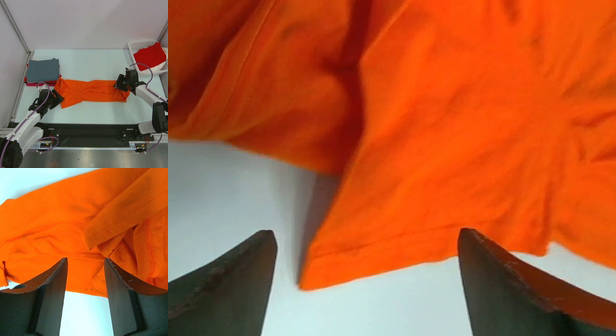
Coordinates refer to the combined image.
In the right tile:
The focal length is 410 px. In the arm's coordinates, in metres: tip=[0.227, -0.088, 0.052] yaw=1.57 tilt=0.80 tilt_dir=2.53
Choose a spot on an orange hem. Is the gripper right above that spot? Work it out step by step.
Orange hem: at (392, 263)
Spot straight below the gripper: (325, 214)
Gap right in the picture ~ 0.040 m
Gap up in the picture ~ -0.035 m
Picture right, in the arm's axes = (cos(yaw), sin(yaw)) = (cos(1.57), sin(1.57)) = (0.001, 1.000)
Picture up, in the arm's axes = (-sin(yaw), cos(yaw)) = (-1.000, 0.001)
Move = gap right * picture right + gap up * picture up = 0.040 * (0.001, 1.000) + (-0.035) * (-1.000, 0.001) = (0.035, 0.040) m
Goal = tip + move = (0.227, -0.088) + (0.035, 0.040) = (0.262, -0.048) m
Length of the move = sqrt(0.035**2 + 0.040**2) = 0.053 m
Lined up (within 0.02 m)? 0.053 >= 0.02, so no
